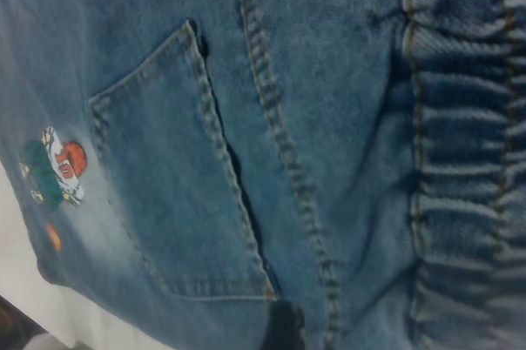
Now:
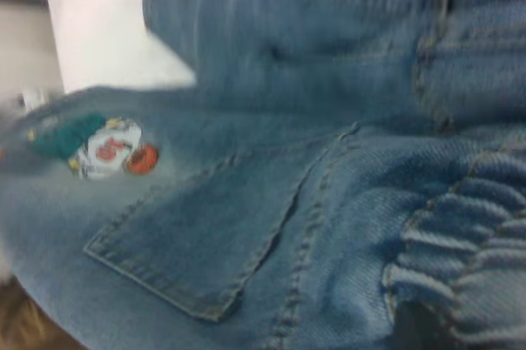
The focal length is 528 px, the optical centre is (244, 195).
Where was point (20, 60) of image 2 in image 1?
out of view
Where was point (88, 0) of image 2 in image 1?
out of view
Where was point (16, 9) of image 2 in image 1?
out of view
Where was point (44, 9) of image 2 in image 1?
out of view
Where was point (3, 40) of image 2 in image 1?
out of view
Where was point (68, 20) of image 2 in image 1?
out of view
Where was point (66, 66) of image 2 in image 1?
out of view
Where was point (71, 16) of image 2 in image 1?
out of view
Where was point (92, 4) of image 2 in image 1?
out of view
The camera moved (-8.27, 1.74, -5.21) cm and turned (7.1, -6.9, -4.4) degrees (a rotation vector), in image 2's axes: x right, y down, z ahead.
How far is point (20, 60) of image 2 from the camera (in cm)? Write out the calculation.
In image 1: out of view, so can't triangulate
Depth ≈ 91.5 cm
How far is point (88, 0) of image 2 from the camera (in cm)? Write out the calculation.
In image 1: out of view, so can't triangulate
Depth ≈ 71.5 cm
